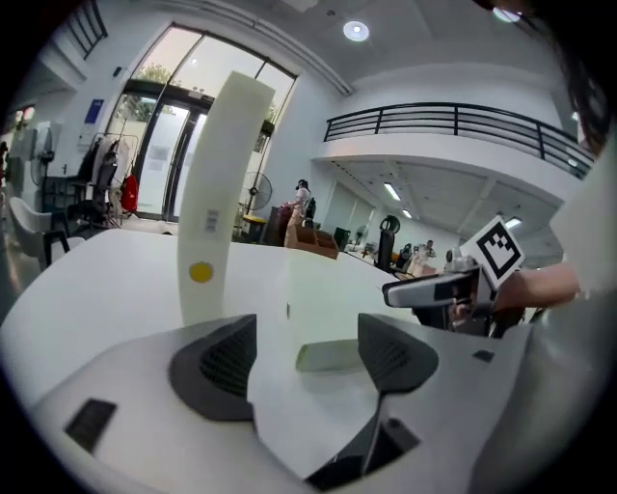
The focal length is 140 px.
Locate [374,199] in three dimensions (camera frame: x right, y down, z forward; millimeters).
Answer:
(2633, -1843, 5413)

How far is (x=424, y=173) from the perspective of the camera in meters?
2.413

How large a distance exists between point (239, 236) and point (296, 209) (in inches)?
46.42

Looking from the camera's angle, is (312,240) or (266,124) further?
(266,124)

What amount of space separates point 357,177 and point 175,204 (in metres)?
4.959

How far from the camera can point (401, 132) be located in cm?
202.7

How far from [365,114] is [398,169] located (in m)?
1.497

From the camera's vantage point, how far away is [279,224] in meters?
2.873

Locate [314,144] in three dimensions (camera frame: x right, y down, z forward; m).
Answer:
(0.146, -2.649, 3.363)

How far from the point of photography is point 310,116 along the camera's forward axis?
298.7cm

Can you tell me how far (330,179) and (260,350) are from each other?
4528mm

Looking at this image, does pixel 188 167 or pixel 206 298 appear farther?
pixel 188 167

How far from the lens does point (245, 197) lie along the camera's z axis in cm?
287.6

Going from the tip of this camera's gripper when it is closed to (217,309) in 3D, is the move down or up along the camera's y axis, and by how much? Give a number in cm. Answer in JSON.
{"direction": "down", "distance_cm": 3.9}

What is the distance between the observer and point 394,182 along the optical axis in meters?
3.564

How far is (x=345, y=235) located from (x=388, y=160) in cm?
274.1

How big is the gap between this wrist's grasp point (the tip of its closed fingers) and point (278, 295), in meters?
0.209

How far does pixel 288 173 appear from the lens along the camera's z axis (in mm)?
3281

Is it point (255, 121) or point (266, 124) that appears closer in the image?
point (255, 121)

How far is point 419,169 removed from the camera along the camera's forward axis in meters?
2.374

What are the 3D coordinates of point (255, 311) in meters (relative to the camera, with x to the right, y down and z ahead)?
(-0.092, 0.115, 0.230)

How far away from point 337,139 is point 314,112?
1.164 m

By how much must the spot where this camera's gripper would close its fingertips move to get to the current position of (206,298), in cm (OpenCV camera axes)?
(-14.3, 1.8, 5.2)

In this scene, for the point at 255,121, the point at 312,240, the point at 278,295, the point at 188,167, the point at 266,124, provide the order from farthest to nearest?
the point at 266,124
the point at 188,167
the point at 312,240
the point at 278,295
the point at 255,121

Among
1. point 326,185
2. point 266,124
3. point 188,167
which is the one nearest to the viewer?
point 188,167

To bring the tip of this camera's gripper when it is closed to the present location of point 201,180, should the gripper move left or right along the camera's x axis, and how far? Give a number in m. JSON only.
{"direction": "left", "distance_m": 0.117}

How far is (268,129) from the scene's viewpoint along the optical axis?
277.9 centimetres
